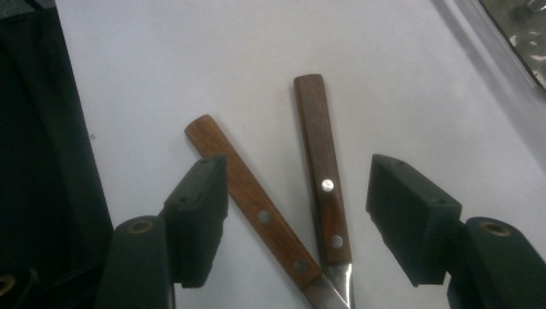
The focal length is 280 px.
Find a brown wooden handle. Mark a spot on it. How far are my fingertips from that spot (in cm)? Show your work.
Where the fingertips would meet: at (294, 171), depth ≈ 11.2 cm
Brown wooden handle: at (334, 245), depth ≈ 13.1 cm
Forward = object depth - fingertip depth = 13.1 - 11.2 = 1.9 cm
Right of the fingertips ≈ 2.0 cm
Down from the fingertips ≈ 3.6 cm
Distance = √(forward² + right² + down²) = √(1.9² + 2.0² + 3.6²) = 4.5 cm
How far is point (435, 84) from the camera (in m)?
0.16
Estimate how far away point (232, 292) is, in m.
0.13
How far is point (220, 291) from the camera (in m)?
0.13
